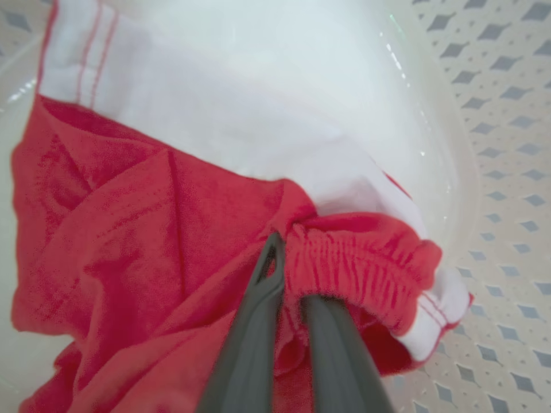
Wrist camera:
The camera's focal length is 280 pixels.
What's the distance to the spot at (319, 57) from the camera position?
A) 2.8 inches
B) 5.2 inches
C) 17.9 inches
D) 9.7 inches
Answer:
B)
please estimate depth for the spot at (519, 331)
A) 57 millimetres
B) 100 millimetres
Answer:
B)
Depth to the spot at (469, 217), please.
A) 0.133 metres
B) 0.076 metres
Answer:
A)
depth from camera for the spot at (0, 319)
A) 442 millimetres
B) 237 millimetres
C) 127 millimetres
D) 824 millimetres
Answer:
C)
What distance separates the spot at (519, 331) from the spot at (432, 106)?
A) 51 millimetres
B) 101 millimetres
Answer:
B)
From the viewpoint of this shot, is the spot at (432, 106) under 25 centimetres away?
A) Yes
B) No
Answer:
A)
